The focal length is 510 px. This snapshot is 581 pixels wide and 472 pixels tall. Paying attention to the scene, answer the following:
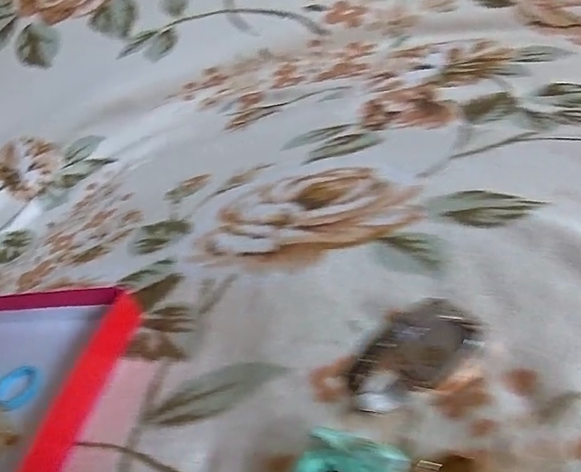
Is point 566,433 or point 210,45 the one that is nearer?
point 566,433

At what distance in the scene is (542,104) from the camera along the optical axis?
1.283 feet

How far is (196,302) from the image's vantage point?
319 mm

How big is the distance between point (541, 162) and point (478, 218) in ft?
0.267

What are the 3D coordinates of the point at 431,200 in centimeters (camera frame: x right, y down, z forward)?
(8.9, -2.5, 31.8)

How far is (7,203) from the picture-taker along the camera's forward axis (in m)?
0.569

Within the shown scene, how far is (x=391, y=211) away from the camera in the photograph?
32.1 cm

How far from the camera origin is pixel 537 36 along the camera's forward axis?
466 mm

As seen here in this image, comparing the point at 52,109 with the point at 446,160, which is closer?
the point at 446,160

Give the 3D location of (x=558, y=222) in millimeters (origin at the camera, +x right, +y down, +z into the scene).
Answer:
(153, -15, 265)

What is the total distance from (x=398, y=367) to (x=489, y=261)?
0.081 m

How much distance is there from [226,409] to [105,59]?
0.464 m

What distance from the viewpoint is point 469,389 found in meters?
0.202

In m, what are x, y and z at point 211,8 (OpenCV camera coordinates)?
(-0.086, -0.258, 0.523)

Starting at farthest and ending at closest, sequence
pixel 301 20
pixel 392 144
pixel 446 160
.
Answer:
pixel 301 20
pixel 392 144
pixel 446 160

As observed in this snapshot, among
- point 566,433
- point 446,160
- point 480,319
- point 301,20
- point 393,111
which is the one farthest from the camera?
point 301,20

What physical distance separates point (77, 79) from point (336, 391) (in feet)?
1.634

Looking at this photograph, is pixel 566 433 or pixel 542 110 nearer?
pixel 566 433

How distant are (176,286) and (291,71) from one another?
303 mm

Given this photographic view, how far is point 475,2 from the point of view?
47.7 cm

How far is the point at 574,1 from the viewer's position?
43.9cm

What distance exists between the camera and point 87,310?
0.340 metres

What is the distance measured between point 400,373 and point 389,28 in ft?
1.335
